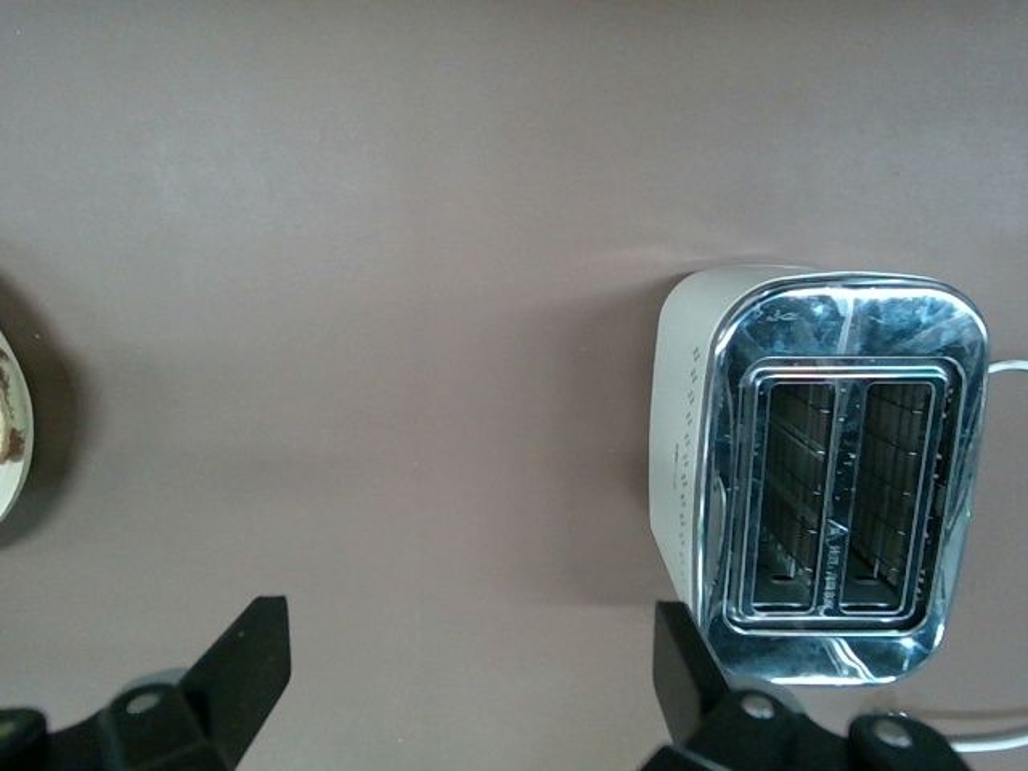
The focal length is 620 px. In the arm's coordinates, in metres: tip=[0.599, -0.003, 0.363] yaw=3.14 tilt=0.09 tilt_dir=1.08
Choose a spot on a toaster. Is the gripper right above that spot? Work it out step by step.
Toaster: at (819, 397)
Spot straight below the gripper: (519, 375)
Offset right in the image ≈ 0.175 m
Offset up in the image ≈ 0.014 m, after correcting for the viewing angle (in raw pixels, the point is below the landing spot)
Image right, in the arm's axes = (cos(yaw), sin(yaw)) = (cos(3.14), sin(3.14)) = (-1.000, 0.002)
Image up, in the arm's axes = (-sin(yaw), cos(yaw)) = (-0.002, -1.000)
Move = offset right · image right + offset up · image up = 0.175 · (-1.000, 0.002) + 0.014 · (-0.002, -1.000) = (-0.175, -0.014) m
New position = tip + move = (0.599, -0.003) + (-0.175, -0.014) = (0.424, -0.017) m
Distance to move = √((-0.175)² + (-0.014)²) = 0.176 m
Lined up (within 0.02 m)? 0.176 ≥ 0.02, so no
